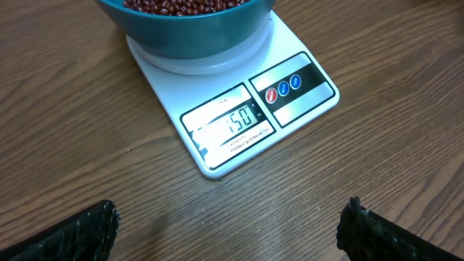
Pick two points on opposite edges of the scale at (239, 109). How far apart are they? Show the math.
True span: about 15.0 cm
Opposite edges: (166, 112), (294, 34)
Span in the image = sqrt((294 - 166)^2 + (112 - 34)^2) = 150 px
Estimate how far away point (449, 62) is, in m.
0.26
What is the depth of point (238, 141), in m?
0.20
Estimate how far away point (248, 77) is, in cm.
22.1
